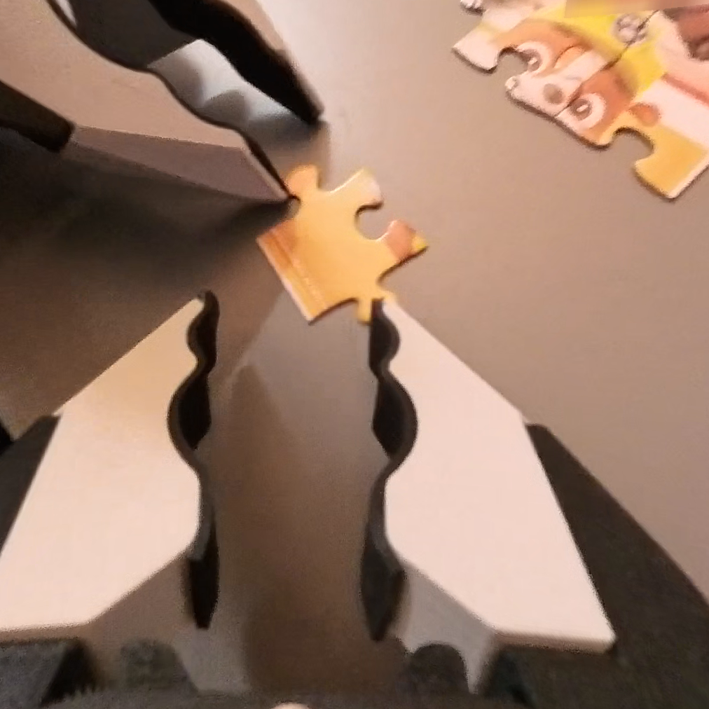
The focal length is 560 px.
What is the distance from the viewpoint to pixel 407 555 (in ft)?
0.236

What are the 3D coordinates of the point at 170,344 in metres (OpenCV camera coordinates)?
(-0.037, -0.002, 0.107)

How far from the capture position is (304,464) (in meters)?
0.158

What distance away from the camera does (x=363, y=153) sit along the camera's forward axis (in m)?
0.173

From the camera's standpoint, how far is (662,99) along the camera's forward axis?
166 millimetres

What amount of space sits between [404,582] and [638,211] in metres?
0.133

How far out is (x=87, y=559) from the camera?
6.7cm

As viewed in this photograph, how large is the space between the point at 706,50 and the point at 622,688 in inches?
6.81

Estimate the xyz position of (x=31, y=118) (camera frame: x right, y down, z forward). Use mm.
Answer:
(-70, -51, 114)

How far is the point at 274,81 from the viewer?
0.527 ft

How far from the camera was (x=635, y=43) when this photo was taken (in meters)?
0.170

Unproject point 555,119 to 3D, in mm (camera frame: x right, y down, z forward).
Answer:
(56, -67, 168)

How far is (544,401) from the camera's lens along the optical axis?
15.5 cm

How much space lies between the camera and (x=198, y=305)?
0.122 metres
